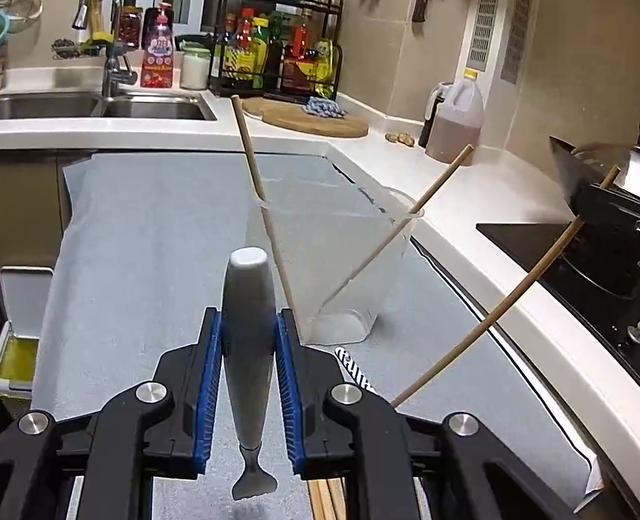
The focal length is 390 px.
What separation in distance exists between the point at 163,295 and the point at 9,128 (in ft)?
1.87

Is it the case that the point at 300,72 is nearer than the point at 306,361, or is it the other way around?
the point at 306,361

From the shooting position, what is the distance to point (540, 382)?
0.39 meters

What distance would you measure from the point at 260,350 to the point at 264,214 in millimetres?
174

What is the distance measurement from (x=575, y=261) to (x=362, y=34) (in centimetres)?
89.5

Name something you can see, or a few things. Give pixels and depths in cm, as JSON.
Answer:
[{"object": "fork", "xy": [248, 354], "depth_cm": 11.7}]

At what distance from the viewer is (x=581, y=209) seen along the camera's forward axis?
164 mm

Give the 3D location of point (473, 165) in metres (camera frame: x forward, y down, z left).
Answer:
(0.990, -0.248, -0.434)

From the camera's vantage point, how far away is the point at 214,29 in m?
1.07

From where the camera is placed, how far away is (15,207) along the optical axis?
24.74 inches

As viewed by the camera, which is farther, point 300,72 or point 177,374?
point 300,72

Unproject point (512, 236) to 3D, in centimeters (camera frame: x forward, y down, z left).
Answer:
(60.0, -3.2, -33.2)

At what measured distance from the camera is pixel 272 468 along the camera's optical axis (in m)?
0.26

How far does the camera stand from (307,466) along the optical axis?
0.227 feet

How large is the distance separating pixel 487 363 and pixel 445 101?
0.70 metres

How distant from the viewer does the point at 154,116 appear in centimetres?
98.8

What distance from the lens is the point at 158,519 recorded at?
0.647ft

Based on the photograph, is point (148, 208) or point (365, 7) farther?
point (365, 7)
